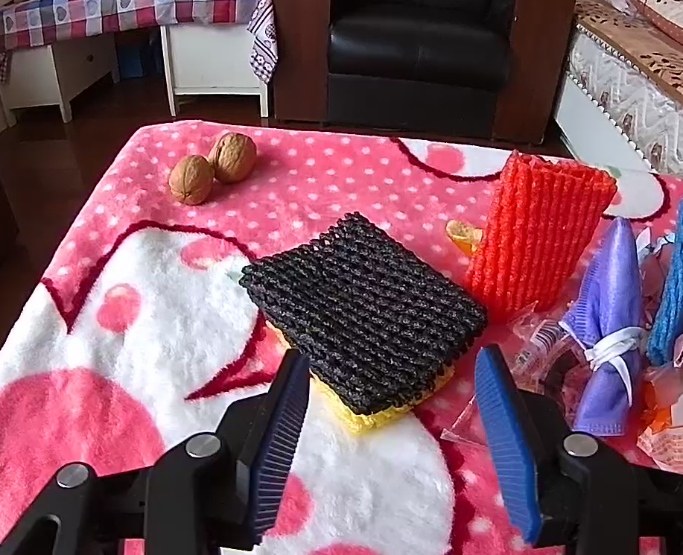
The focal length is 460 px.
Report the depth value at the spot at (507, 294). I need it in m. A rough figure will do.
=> 0.22
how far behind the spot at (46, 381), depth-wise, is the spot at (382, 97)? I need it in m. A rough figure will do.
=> 1.13
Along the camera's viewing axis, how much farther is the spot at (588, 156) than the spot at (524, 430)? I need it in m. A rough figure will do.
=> 1.03
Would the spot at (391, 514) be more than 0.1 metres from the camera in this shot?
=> yes
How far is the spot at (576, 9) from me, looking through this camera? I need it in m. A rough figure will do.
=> 1.13
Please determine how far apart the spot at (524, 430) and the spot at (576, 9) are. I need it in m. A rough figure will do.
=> 1.54
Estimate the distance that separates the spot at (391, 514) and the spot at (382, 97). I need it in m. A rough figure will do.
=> 1.34
